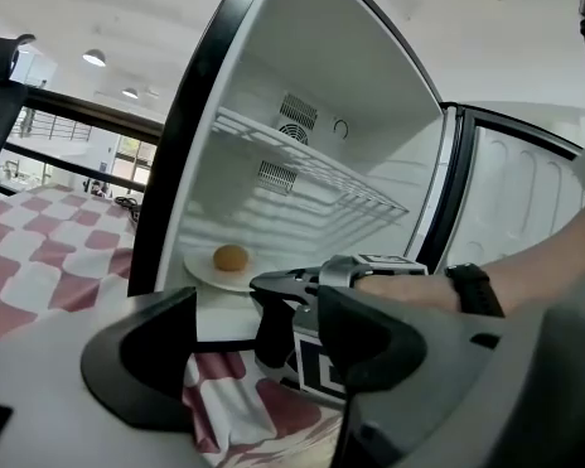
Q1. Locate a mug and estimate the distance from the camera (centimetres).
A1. I can't spot any mug.

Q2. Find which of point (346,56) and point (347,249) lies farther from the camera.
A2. point (347,249)

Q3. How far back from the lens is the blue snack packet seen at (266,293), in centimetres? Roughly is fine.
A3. This photo doesn't show any blue snack packet.

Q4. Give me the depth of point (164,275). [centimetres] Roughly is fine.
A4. roughly 13 cm

